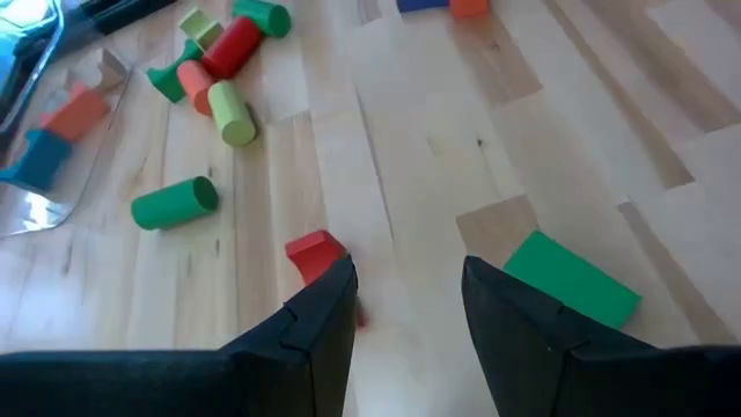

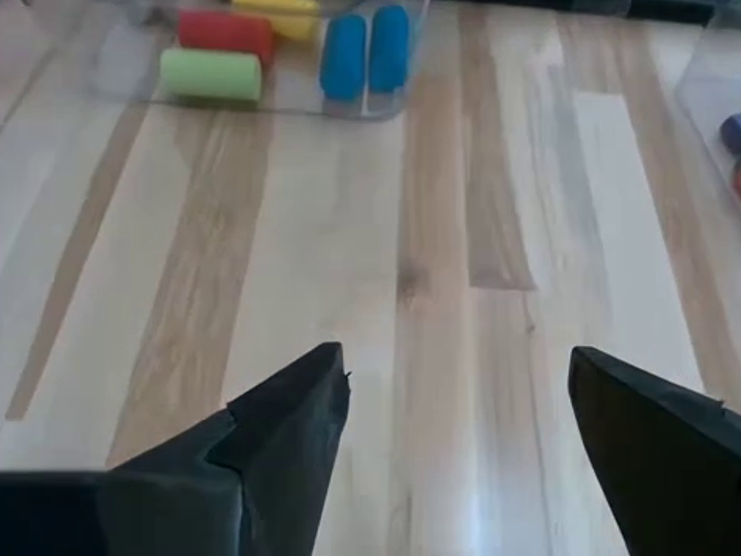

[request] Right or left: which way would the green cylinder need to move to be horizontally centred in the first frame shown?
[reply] right
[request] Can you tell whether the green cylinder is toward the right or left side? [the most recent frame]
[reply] left
